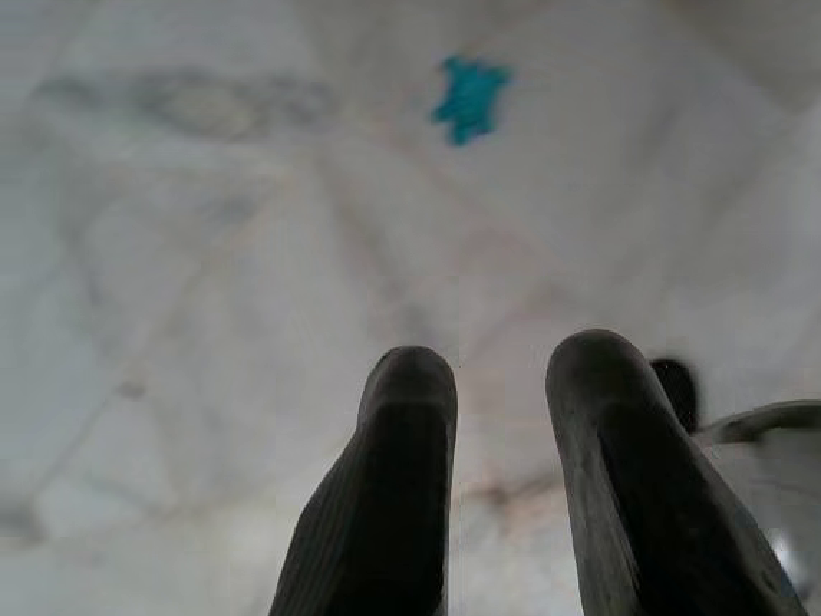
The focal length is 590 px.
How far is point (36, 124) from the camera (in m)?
0.808
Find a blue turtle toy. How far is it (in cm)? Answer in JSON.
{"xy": [477, 82], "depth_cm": 61.4}
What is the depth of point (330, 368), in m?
0.664
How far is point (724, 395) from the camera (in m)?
0.615
